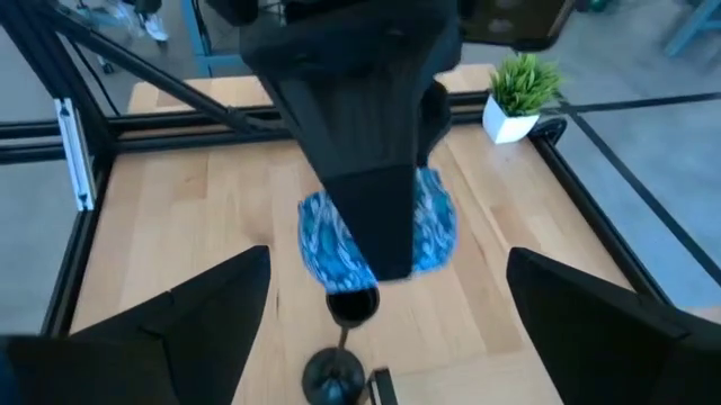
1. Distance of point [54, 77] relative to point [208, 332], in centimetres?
The distance of point [208, 332] from point [54, 77] is about 56.4cm.
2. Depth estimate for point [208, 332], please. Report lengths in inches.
Point [208, 332] lies at roughly 2.8in from the camera.
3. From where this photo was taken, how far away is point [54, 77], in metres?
Along the camera's viewing axis, point [54, 77] is 0.465m out.
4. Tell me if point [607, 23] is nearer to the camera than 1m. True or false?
False.
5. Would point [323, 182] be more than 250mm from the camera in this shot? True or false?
False.
